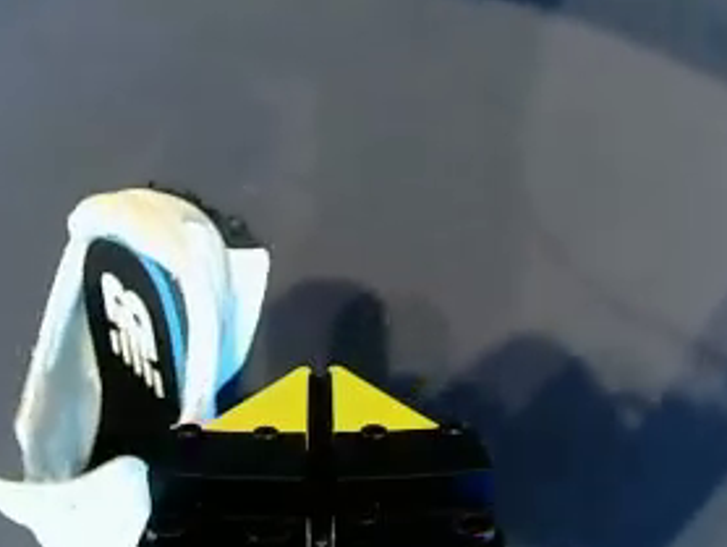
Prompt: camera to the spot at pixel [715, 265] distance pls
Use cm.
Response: The depth is 31.7 centimetres.

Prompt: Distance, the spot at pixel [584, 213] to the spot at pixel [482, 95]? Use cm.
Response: That's roughly 10.0 centimetres.

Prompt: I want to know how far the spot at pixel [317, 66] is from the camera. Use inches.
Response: The camera is 13.5 inches from the spot at pixel [317, 66].

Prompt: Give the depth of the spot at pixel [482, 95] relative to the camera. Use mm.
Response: Around 337 millimetres.

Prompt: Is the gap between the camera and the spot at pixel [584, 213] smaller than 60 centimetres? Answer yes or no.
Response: Yes.

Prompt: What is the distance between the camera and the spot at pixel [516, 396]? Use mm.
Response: 311 millimetres, roughly.

